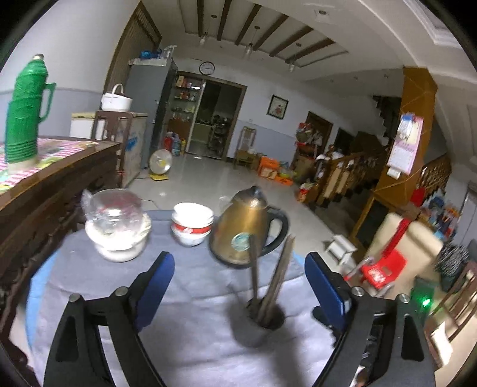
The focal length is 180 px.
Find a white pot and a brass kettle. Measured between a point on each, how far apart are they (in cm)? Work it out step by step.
White pot: pixel (111, 102), depth ≈ 117.1 cm
Brass kettle: pixel (247, 215), depth ≈ 47.3 cm
Offset in the image plane ≈ 149.0 cm
Depth offset = 117.1 − 47.3 = 69.8 cm
Distance = √(offset in the image plane² + depth offset²) = √(149.0² + 69.8²) = 164.5 cm
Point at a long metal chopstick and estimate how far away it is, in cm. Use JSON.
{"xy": [265, 312], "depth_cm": 30.5}
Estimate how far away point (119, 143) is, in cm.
68.5
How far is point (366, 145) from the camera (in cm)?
430.7
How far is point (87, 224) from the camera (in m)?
0.35
